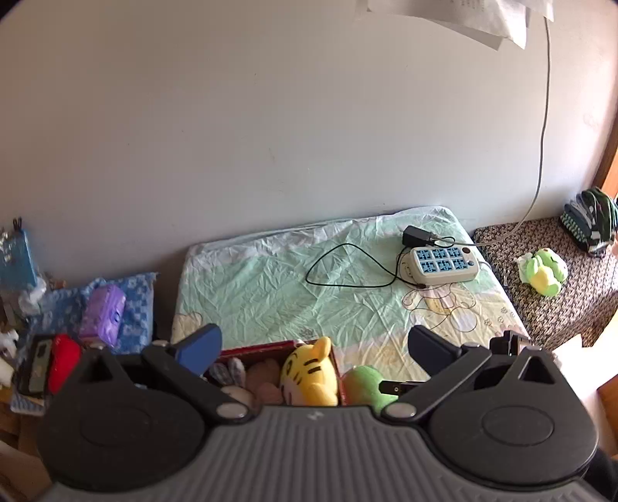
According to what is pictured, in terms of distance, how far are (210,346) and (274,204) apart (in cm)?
61.8

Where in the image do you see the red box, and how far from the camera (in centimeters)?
[267,346], 39.4 centimeters

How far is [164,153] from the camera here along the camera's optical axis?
551 millimetres

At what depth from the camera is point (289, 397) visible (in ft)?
1.13

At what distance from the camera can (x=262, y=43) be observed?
0.43 m

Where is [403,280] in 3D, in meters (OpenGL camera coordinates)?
(0.191, -0.051, -0.626)

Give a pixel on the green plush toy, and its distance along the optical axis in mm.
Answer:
(365,382), 398 mm

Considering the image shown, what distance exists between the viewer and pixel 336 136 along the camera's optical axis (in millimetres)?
612

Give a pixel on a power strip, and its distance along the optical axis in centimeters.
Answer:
[444, 265], 60.9 centimeters

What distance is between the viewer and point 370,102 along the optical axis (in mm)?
565

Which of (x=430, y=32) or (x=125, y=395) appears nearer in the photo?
(x=125, y=395)

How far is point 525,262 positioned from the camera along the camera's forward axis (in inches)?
30.14

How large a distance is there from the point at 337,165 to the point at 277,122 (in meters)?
0.18

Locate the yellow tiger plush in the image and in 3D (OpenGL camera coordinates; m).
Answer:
(309,371), at (-0.011, -0.140, -0.336)

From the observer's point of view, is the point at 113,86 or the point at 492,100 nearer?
the point at 113,86

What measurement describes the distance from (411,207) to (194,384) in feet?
2.66

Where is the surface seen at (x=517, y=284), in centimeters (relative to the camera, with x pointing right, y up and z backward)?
(62.3, -8.4, -73.8)

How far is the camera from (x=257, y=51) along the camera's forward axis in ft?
1.46

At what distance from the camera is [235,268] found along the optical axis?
2.205 ft

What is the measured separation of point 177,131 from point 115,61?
0.23 metres

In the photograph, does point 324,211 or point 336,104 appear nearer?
point 336,104
